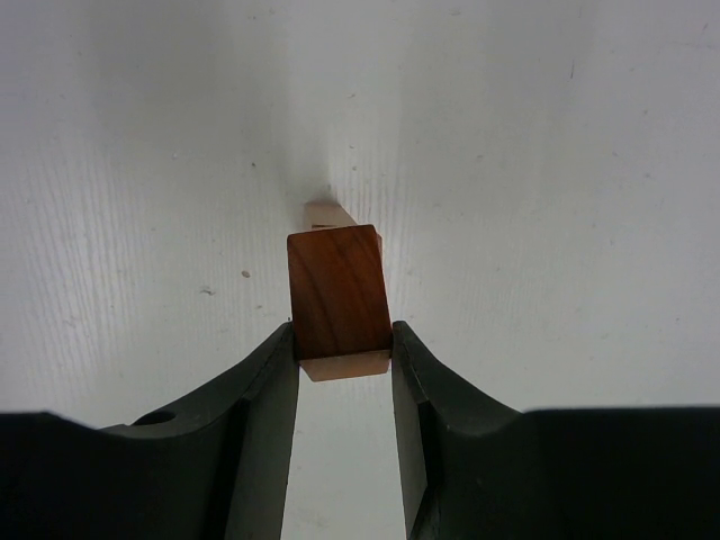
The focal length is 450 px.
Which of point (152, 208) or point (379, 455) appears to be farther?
point (379, 455)

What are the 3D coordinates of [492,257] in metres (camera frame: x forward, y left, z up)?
(0.320, -0.093, 0.012)

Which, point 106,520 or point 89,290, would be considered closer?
point 106,520

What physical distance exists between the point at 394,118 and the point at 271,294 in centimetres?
13.9

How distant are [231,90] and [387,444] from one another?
27.8cm

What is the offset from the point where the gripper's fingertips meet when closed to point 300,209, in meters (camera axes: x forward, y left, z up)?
(0.137, 0.034, 0.060)

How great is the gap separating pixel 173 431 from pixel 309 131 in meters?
0.24

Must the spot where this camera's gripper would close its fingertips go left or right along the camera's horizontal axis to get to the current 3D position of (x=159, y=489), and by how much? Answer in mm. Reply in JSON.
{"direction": "left", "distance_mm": 19}

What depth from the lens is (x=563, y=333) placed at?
350 millimetres

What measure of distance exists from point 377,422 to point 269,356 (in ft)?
0.84

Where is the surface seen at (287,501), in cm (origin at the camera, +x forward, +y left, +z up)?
(35.2, 6.0, -18.2)

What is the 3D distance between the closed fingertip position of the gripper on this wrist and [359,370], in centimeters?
1.5

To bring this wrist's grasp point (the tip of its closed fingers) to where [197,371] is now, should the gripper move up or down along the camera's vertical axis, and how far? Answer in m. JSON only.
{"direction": "down", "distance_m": 0.049}

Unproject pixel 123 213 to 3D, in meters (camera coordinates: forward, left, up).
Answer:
(0.269, 0.145, 0.037)

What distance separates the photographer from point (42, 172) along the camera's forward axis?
255 millimetres

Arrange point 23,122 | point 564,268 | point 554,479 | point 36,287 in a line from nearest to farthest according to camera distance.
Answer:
point 554,479 < point 23,122 < point 36,287 < point 564,268

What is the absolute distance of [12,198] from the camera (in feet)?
0.84

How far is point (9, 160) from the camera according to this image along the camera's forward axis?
25.0cm

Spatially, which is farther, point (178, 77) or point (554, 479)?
point (178, 77)

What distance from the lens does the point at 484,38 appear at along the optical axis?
27.4 centimetres

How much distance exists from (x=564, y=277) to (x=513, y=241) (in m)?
0.05

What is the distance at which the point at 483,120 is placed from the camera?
0.29 m

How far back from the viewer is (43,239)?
265 mm

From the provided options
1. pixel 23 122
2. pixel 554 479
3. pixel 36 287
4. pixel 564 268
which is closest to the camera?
pixel 554 479

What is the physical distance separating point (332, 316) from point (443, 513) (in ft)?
0.27

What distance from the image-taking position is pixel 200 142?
264mm

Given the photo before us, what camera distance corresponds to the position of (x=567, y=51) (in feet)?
0.93
